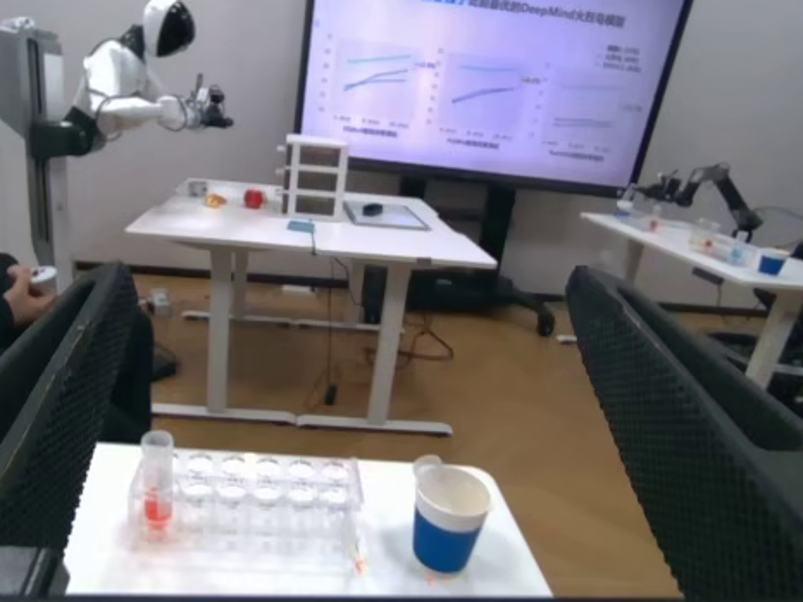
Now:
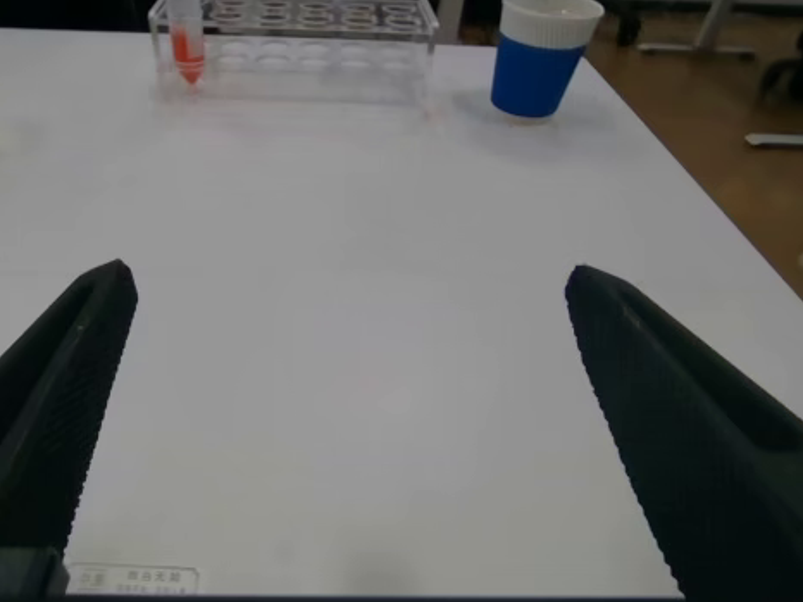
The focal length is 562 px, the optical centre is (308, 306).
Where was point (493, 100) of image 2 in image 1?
[415, 552]
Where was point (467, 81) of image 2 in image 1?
[393, 517]
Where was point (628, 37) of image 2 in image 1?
[546, 329]
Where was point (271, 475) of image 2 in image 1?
out of view
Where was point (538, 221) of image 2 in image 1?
out of view
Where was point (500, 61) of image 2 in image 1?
[417, 526]
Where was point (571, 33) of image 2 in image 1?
[469, 523]
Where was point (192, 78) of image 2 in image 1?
[158, 531]
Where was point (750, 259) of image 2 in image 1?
out of view
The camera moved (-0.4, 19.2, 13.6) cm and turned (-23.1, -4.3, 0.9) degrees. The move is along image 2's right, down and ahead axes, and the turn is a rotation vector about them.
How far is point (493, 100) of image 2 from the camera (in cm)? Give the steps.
In image 1: (415, 552)
Lens distortion: small
With the camera's turn undone = (415, 552) rotated by (23.1, 4.3, -0.9) degrees = (451, 311)
Parallax in y = 311 - 100 = 211 px
Pixels from centre = 311 - 306 = 5 px
Depth = (focal length * move down - pixels from centre * move ahead) / parallax = (562 * 19.2 - 5 * 13.6) / 211 = (10790.4 - 68) / 211 = 10722.4 / 211 = 50.8 cm
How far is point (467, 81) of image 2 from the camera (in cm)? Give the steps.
In image 1: (393, 517)
Lens distortion: small
With the camera's turn undone = (393, 517) rotated by (23.1, 4.3, -0.9) degrees = (432, 281)
Parallax in y = 281 - 81 = 200 px
Pixels from centre = 281 - 306 = -25 px
Depth = (focal length * move down - pixels from centre * move ahead) / parallax = (562 * 19.2 - (-25) * 13.6) / 200 = (10790.4 - (-340)) / 200 = 11130.4 / 200 = 55.7 cm
